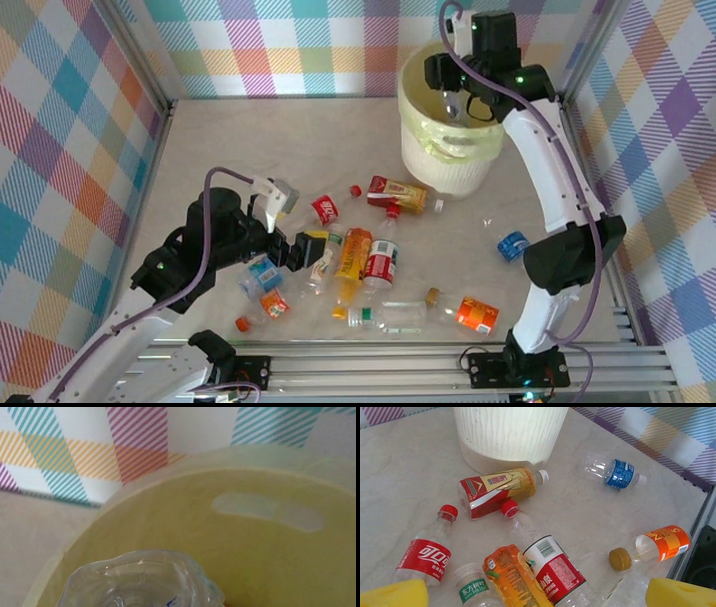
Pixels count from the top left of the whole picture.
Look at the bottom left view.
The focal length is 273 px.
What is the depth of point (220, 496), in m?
0.224
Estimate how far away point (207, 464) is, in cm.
20.5
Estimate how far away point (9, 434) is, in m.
0.477
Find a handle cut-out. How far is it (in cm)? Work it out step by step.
Location: (267, 510)
Opposite edges: (215, 498), (323, 521)
Size in pixels = sqrt((323 - 215)^2 + (521 - 498)^2) = 110 px
Physical size ≈ 8.4 cm
Distance from the camera = focal length * physical size / size in pixels = 273 * 8.4 / 110 = 20.8 cm
